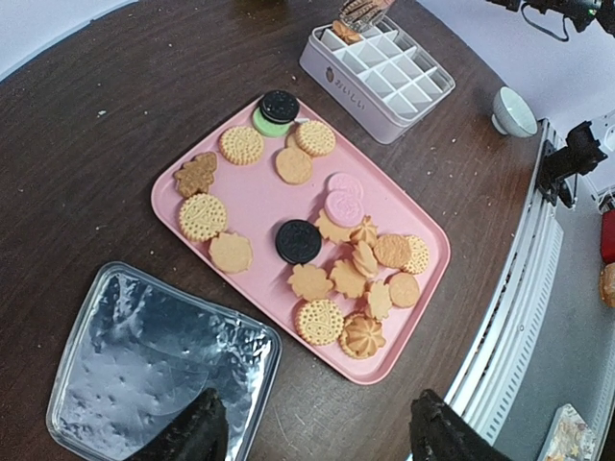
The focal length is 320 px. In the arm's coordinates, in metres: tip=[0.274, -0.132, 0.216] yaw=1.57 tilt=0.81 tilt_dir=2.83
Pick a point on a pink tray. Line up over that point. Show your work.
Pink tray: pixel (261, 202)
Where the gripper would land: (248, 368)
Gap right in the picture ≈ 0.003 m
Gap up in the picture ≈ 0.166 m
Picture right, in the arm's axes = (cos(yaw), sin(yaw)) = (cos(1.57), sin(1.57)) = (0.001, 1.000)
Picture up, in the arm's axes = (-sin(yaw), cos(yaw)) = (-1.000, 0.001)
Move = gap right · picture right + gap up · picture up = 0.003 · (0.001, 1.000) + 0.166 · (-1.000, 0.001) = (-0.166, 0.003) m
Goal = tip + move = (0.274, -0.132) + (-0.166, 0.003) = (0.108, -0.129) m
Distance to move = √((-0.166)² + 0.003²) = 0.166 m
Already lined up (within 0.02 m)? 0.166 ≥ 0.02, so no
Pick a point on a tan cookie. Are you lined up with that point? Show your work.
Tan cookie: pixel (308, 280)
Where the gripper would land: (248, 368)
Gap right in the picture ≈ 0.052 m
Gap up in the picture ≈ 0.085 m
Picture right, in the arm's axes = (cos(yaw), sin(yaw)) = (cos(1.57), sin(1.57)) = (0.001, 1.000)
Picture up, in the arm's axes = (-sin(yaw), cos(yaw)) = (-1.000, 0.001)
Move = gap right · picture right + gap up · picture up = 0.052 · (0.001, 1.000) + 0.085 · (-1.000, 0.001) = (-0.085, 0.052) m
Goal = tip + move = (0.274, -0.132) + (-0.085, 0.052) = (0.189, -0.080) m
Distance to move = √((-0.085)² + 0.052²) = 0.100 m
Lined up (within 0.02 m)? 0.100 ≥ 0.02, so no
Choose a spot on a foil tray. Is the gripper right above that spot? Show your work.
Foil tray: pixel (148, 345)
Where the gripper would land: (248, 368)
Gap right in the picture ≈ -0.094 m
Gap up in the picture ≈ 0.013 m
Picture right, in the arm's axes = (cos(yaw), sin(yaw)) = (cos(1.57), sin(1.57)) = (0.001, 1.000)
Picture up, in the arm's axes = (-sin(yaw), cos(yaw)) = (-1.000, 0.001)
Move = gap right · picture right + gap up · picture up = -0.094 · (0.001, 1.000) + 0.013 · (-1.000, 0.001) = (-0.013, -0.094) m
Goal = tip + move = (0.274, -0.132) + (-0.013, -0.094) = (0.261, -0.226) m
Distance to move = √((-0.013)² + (-0.094)²) = 0.095 m
Lined up (within 0.02 m)? 0.095 ≥ 0.02, so no
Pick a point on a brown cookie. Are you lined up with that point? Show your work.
Brown cookie: pixel (195, 177)
Where the gripper would land: (248, 368)
Gap right in the picture ≈ -0.068 m
Gap up in the picture ≈ 0.178 m
Picture right, in the arm's axes = (cos(yaw), sin(yaw)) = (cos(1.57), sin(1.57)) = (0.001, 1.000)
Picture up, in the arm's axes = (-sin(yaw), cos(yaw)) = (-1.000, 0.001)
Move = gap right · picture right + gap up · picture up = -0.068 · (0.001, 1.000) + 0.178 · (-1.000, 0.001) = (-0.178, -0.068) m
Goal = tip + move = (0.274, -0.132) + (-0.178, -0.068) = (0.096, -0.200) m
Distance to move = √((-0.178)² + (-0.068)²) = 0.191 m
Lined up (within 0.02 m)? 0.191 ≥ 0.02, so no
